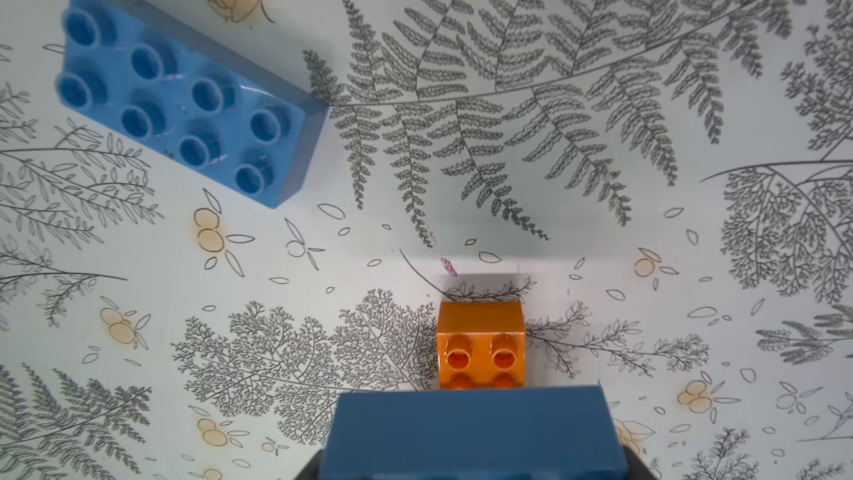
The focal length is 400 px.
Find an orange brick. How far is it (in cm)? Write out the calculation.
Location: (480, 326)
Opposite edges: (437, 345), (525, 345)
Apparent size = 525 - 437 = 88 px
Real size ≈ 3.0 cm
Distance = focal length * real size / apparent size = 400 * 3.0 / 88 = 13.6 cm
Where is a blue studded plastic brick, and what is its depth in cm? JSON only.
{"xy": [412, 474], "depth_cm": 7.6}
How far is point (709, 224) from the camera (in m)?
0.143
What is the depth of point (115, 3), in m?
0.104
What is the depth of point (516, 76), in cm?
12.5
